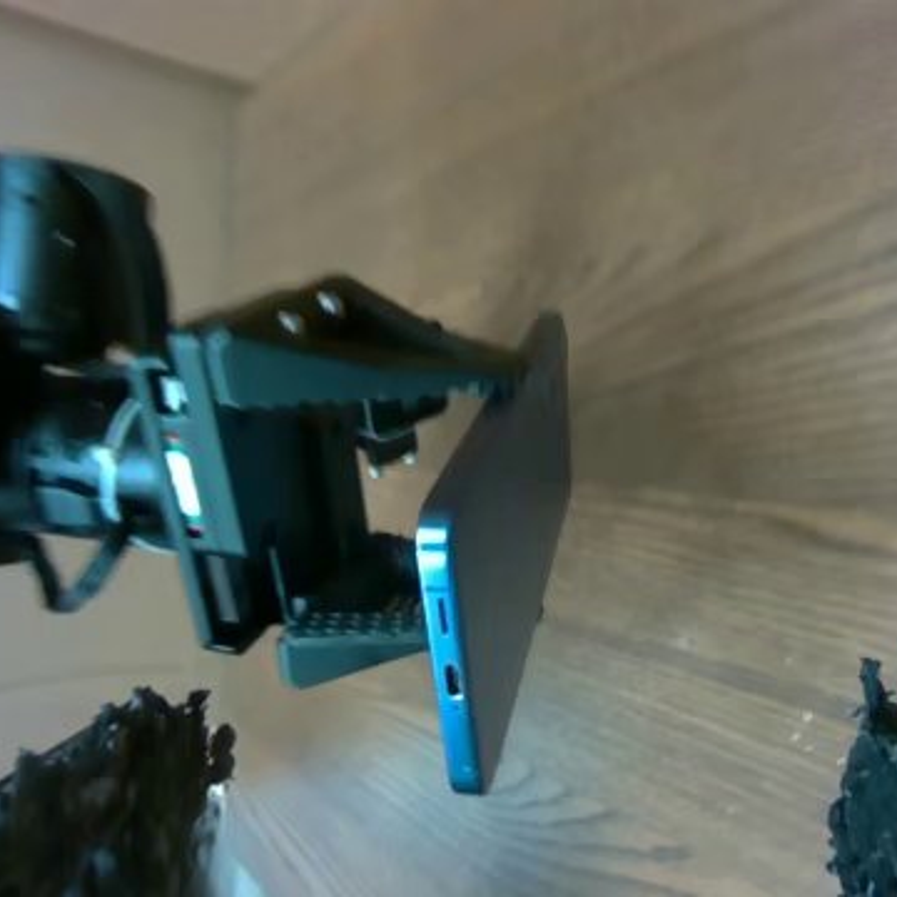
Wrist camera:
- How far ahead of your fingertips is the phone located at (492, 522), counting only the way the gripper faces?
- Approximately 9.3cm.
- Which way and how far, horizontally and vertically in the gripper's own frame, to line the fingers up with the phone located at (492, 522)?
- Left 1.0cm, then down 2.4cm.
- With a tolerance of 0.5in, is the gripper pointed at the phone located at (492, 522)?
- No.
